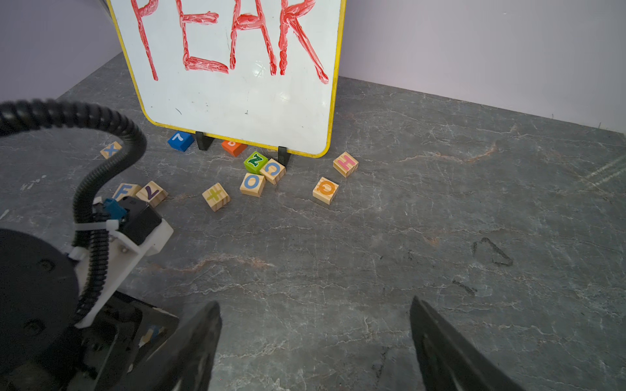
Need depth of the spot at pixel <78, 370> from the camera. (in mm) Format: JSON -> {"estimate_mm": 155}
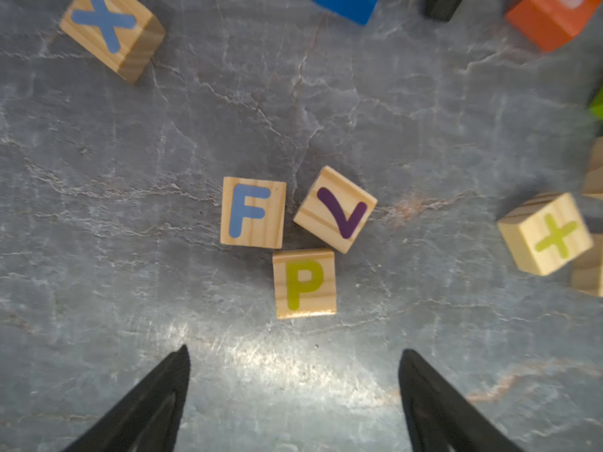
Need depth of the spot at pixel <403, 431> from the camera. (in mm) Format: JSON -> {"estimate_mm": 152}
